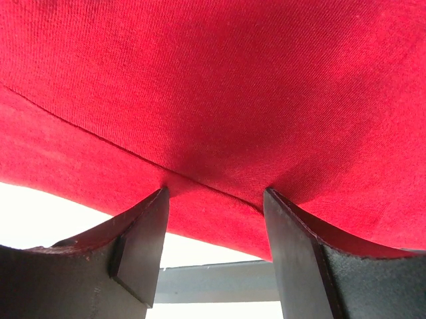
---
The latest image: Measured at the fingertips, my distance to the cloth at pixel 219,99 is 6.2 centimetres.
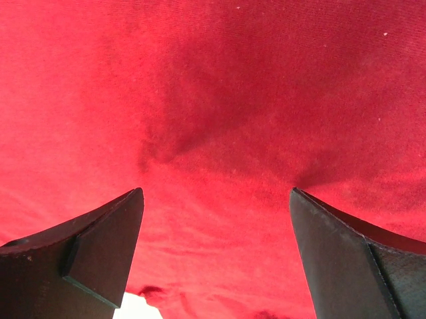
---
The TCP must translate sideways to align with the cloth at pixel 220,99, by 0.2 centimetres right.
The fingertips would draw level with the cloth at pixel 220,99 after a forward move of 2.0 centimetres.
